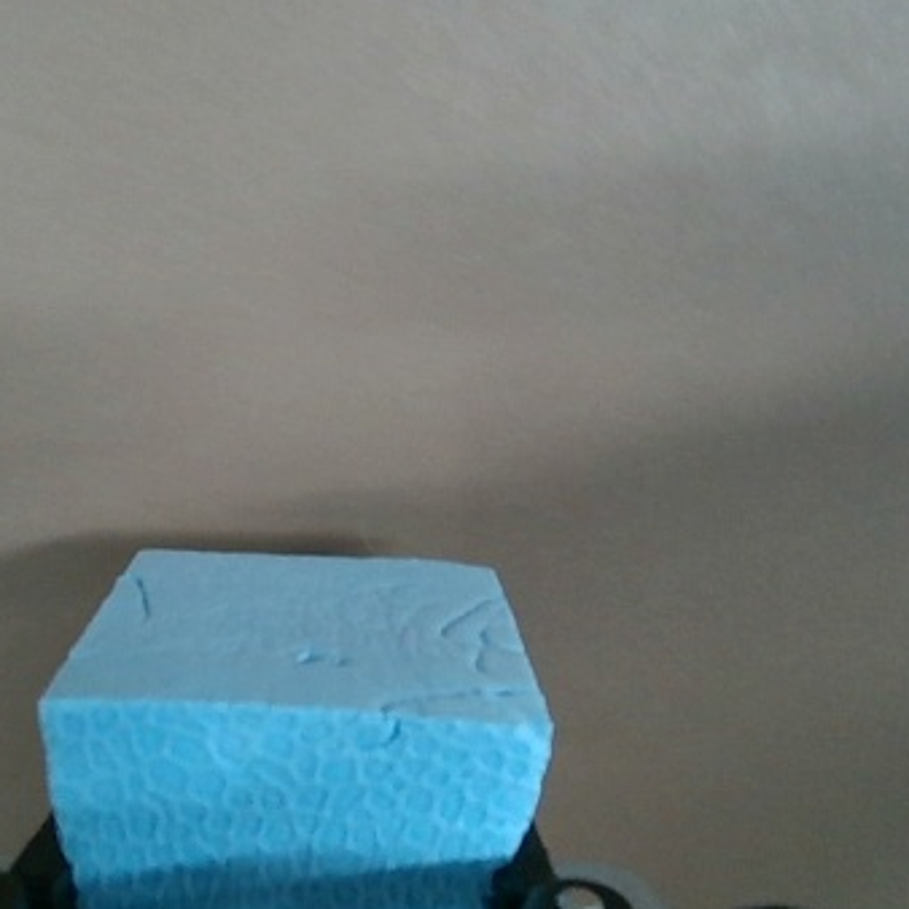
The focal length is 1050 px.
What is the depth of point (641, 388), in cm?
21.0
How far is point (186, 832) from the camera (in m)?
0.123
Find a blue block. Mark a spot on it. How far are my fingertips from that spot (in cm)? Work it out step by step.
Where the fingertips would meet: at (300, 849), depth ≈ 16.4 cm
Blue block: at (299, 740), depth ≈ 12.1 cm
Ahead = object depth - fingertip depth = 12.1 - 16.4 = -4.3 cm
Right of the fingertips ≈ 0.3 cm
Down from the fingertips ≈ -2.9 cm
Straight-line distance = sqrt(ahead^2 + right^2 + down^2) = sqrt((-4.3)^2 + 0.3^2 + (-2.9)^2) = 5.2 cm
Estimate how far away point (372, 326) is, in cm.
20.0
